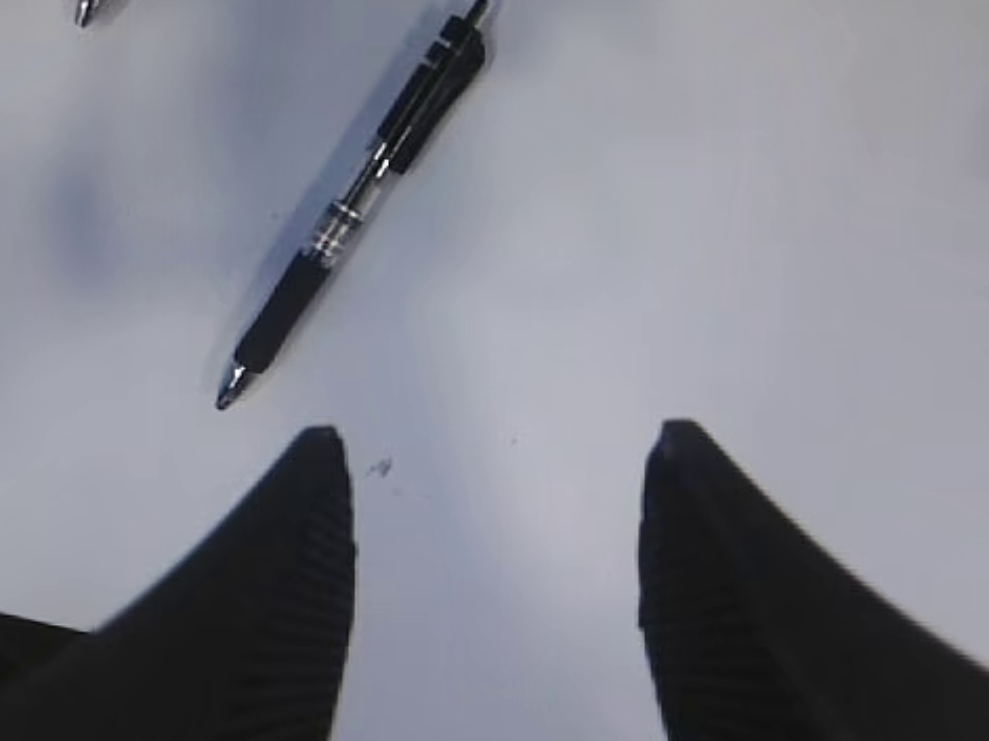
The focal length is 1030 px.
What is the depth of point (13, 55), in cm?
31.2
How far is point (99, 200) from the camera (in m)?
0.316
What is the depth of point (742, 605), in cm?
8.0
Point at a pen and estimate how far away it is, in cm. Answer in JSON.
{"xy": [458, 55], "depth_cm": 30.5}
